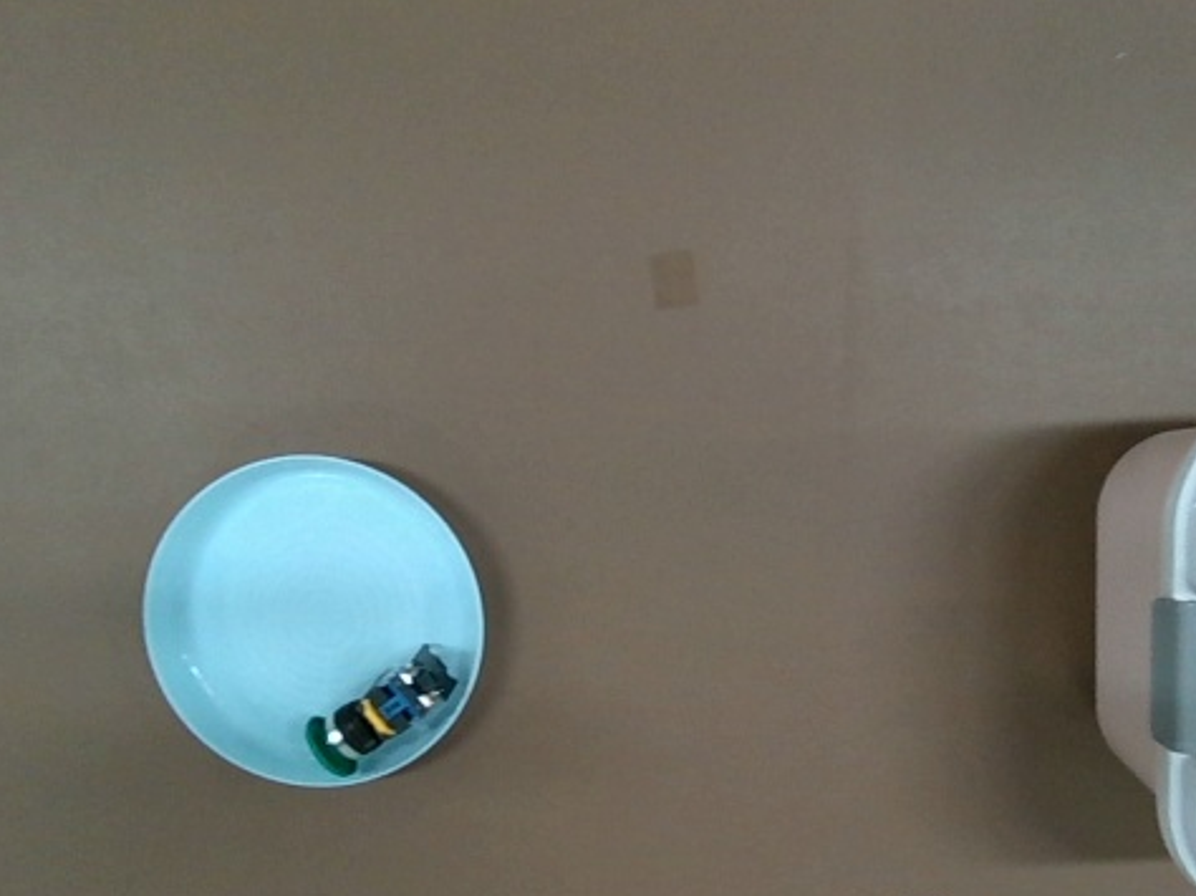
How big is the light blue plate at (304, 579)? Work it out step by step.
Physical size ≈ 18.6 cm
Edges: (145, 622), (483, 622)
Apparent size = 483 - 145 = 338 px
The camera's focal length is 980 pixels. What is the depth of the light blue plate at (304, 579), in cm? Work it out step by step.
Distance from the camera = focal length * physical size / apparent size = 980 * 18.6 / 338 = 53.9 cm
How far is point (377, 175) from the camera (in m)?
0.520
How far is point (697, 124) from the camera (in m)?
0.519
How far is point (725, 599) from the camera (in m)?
0.554
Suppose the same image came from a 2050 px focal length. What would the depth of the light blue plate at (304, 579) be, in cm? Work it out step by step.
Distance from the camera = focal length * physical size / apparent size = 2050 * 18.6 / 338 = 112.8 cm
